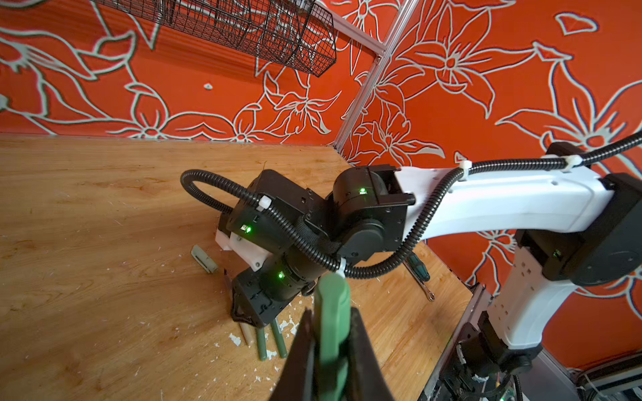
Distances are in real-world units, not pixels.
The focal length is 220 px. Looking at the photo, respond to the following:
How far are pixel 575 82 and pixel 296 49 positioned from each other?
67.6cm

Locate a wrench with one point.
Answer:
[427,291]

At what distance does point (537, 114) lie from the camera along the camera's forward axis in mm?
592

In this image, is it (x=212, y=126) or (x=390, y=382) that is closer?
(x=390, y=382)

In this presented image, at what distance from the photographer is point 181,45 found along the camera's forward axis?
0.494m

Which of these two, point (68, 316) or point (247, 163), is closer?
point (68, 316)

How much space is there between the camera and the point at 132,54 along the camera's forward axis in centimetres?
45.6

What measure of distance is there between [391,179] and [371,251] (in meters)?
0.072

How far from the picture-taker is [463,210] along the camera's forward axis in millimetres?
204

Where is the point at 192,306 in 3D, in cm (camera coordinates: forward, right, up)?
(33.6, -20.0, -16.0)

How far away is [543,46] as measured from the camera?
569 mm

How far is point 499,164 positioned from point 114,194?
583 millimetres

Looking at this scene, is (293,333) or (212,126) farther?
(212,126)

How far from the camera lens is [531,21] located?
1.901ft

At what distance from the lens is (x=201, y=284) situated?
1.193 ft

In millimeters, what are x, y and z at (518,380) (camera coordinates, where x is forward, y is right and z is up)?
(492, 420, -385)

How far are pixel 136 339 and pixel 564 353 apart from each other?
3.193 ft

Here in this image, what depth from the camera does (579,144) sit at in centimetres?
54.7
